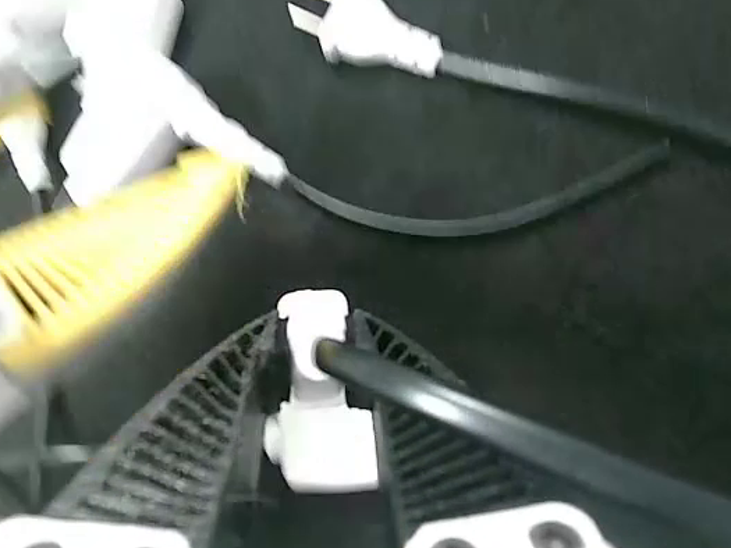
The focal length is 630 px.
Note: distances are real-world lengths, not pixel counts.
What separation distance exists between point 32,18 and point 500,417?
235 mm

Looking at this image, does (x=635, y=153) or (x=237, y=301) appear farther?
(x=237, y=301)

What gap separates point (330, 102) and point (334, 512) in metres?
0.13

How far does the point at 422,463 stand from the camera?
9.2 centimetres

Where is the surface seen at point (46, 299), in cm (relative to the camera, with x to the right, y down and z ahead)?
(-5.7, 0.5, 11.3)

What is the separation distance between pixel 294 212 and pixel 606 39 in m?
0.11

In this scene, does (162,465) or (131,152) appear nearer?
(162,465)

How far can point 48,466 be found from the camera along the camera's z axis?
0.22 meters

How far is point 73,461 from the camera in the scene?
221 millimetres

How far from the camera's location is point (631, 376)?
186mm

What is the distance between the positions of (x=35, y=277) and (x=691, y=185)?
174mm

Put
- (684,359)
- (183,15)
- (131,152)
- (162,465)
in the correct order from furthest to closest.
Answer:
1. (183,15)
2. (131,152)
3. (684,359)
4. (162,465)

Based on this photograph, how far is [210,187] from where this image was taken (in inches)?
5.38

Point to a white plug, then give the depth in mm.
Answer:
(316, 442), 122 mm

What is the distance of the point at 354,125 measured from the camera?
21.2 centimetres

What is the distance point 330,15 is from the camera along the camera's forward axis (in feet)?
0.68

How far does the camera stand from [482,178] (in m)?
0.20

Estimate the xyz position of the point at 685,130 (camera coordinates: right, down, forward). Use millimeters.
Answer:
(95, -43, 189)
